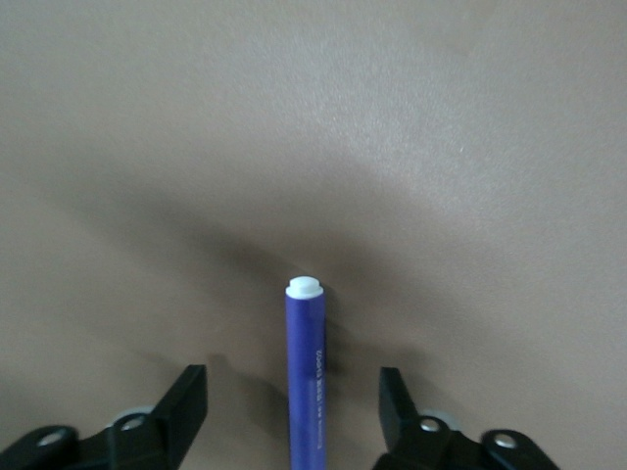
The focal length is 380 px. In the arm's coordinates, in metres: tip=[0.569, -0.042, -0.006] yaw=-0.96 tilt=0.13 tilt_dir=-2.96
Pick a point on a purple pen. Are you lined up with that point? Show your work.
Purple pen: at (305, 376)
Where the gripper would land: (292, 382)
Offset right in the picture ≈ 0.007 m
Offset up in the picture ≈ 0.010 m
Picture right, in the arm's axes = (cos(yaw), sin(yaw)) = (cos(-0.96), sin(-0.96)) = (0.574, -0.819)
Picture up, in the arm's axes = (-sin(yaw), cos(yaw)) = (0.819, 0.574)
Move = offset right × picture right + offset up × picture up = 0.007 × (0.574, -0.819) + 0.010 × (0.819, 0.574) = (0.012, 0.000) m
Goal = tip + move = (0.569, -0.042) + (0.012, 0.000) = (0.581, -0.042) m
Distance to move = √(0.012² + 0.000²) = 0.012 m
Lined up (within 0.02 m)? 0.012 < 0.02, so yes
